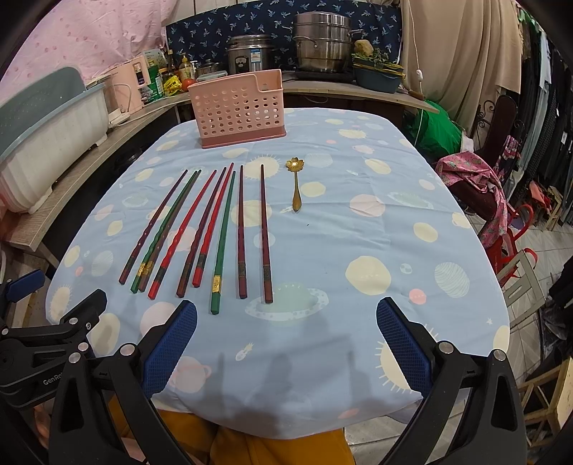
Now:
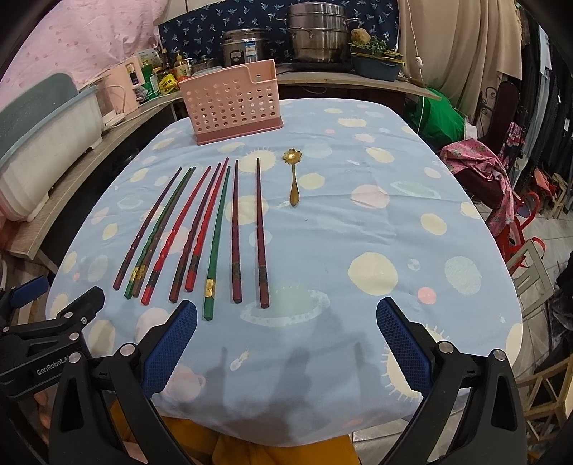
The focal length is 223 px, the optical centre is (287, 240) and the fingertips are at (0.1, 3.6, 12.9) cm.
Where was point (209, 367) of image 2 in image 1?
[213, 360]
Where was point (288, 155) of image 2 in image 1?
[291, 163]
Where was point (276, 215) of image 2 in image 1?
[279, 220]
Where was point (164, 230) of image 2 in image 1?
[171, 228]
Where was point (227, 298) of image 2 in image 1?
[233, 294]
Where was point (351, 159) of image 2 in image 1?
[351, 170]
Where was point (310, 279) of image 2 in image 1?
[310, 279]
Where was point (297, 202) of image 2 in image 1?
[299, 208]
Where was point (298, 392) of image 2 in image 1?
[297, 384]
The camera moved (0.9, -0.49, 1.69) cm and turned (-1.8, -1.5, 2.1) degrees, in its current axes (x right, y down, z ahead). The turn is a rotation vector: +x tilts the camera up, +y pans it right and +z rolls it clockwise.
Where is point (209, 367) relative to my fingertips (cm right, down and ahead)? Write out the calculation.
Same point in image 1: (213, 360)
Lens distortion: too large to triangulate
Estimated depth ~ 15.3 cm
Right of the camera ~ -6.5 cm
Down from the camera ~ 10.5 cm
From the fingertips = (right, down, depth) - fingertips = (-6.5, 10.5, 15.3) - (0.1, 3.6, 12.9) = (-6.6, 6.9, 2.4) cm
Between the fingers? no
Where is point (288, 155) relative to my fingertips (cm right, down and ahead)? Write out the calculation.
Same point in image 1: (291, 163)
Lens distortion: small
With the camera's turn undone = (291, 163) rotated by (1.8, 1.5, -2.1) degrees = (294, 155)
Parallax in x = 294 - 288 = 6 px, too small to triangulate
Estimated depth ~ 32.1 cm
Right of the camera ~ 0.1 cm
Down from the camera ~ -13.0 cm
From the fingertips = (right, down, depth) - fingertips = (0.1, -13.0, 32.1) - (0.1, 3.6, 12.9) = (0.0, -16.6, 19.2) cm
Between the fingers? no
